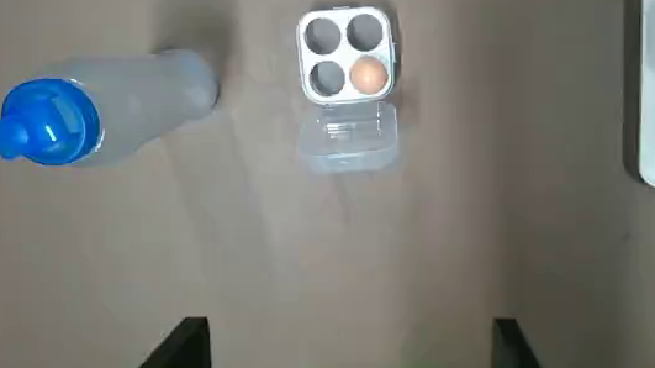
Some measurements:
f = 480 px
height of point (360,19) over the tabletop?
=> around 18 mm
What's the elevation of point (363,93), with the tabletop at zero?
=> around 42 mm
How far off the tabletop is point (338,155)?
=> around 135 mm
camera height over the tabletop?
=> around 579 mm
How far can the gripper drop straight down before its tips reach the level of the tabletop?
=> around 442 mm
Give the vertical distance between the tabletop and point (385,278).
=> around 0 mm
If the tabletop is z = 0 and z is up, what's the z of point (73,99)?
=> around 239 mm
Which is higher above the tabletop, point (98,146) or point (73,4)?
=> point (98,146)
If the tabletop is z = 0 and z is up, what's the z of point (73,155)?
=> around 244 mm
